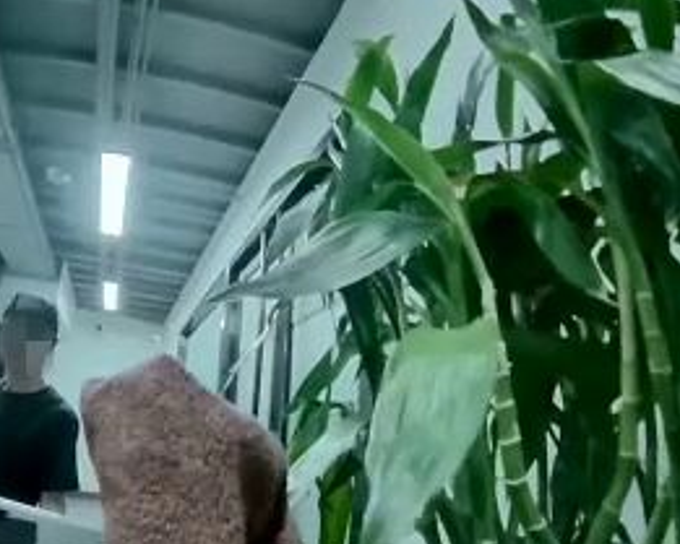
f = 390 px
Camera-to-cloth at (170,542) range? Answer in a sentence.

It's roughly 0.06 m from the lens.

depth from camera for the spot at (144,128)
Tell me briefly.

2.48 m or so.

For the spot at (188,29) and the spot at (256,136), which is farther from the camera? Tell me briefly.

the spot at (256,136)

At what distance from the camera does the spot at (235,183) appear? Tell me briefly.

Somewhere near 3.16 m.

